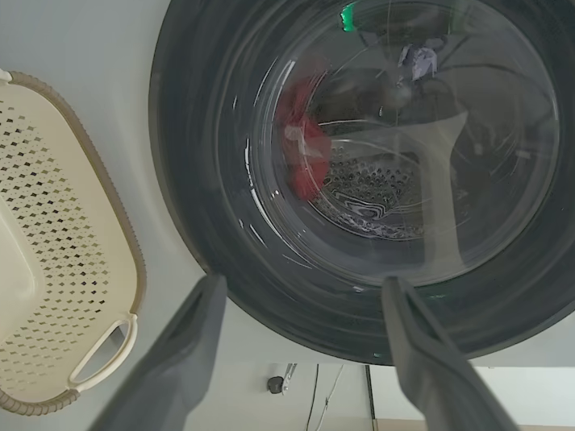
The camera sees the spot at 139,20 at a depth of 0.354 m.
Ranking the spot at 41,124 and the spot at 122,234 by depth, the farther comes out as the spot at 122,234.
The spot at 6,144 has a depth from the camera of 0.403 m.
